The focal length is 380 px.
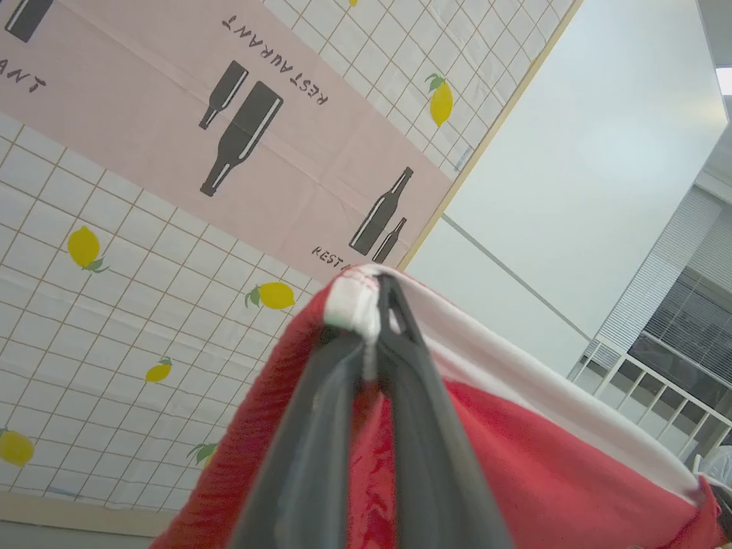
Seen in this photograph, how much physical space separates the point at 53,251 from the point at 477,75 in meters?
0.764

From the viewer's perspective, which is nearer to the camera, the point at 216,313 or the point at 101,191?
the point at 101,191

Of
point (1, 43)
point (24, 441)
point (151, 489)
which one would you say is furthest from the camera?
point (151, 489)

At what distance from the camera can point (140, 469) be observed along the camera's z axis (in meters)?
0.656

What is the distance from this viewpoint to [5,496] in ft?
1.897

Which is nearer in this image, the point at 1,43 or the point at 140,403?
the point at 1,43

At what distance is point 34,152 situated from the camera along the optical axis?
0.453m

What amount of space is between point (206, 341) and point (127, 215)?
9.38 inches

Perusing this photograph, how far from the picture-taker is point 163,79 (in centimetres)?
48.8

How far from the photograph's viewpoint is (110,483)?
0.642m

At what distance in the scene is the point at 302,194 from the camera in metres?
0.624

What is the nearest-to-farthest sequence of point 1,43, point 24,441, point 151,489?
point 1,43 < point 24,441 < point 151,489

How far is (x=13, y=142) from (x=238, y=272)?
13.31 inches

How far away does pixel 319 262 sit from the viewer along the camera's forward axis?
26.63 inches

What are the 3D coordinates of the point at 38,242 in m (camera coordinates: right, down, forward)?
(-0.451, -0.043, 0.488)

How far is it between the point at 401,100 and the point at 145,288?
527mm

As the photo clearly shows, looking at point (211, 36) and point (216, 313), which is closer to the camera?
point (211, 36)

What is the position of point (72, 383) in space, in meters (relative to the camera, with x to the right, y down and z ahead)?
(-0.459, 0.172, 0.565)

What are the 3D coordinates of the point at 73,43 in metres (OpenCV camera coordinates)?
(-0.368, -0.292, 0.434)

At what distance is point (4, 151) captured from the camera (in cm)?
43.9

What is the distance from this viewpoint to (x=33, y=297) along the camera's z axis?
0.506 metres

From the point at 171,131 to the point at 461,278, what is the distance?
69.8 cm

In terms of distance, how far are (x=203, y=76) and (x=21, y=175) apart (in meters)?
0.273
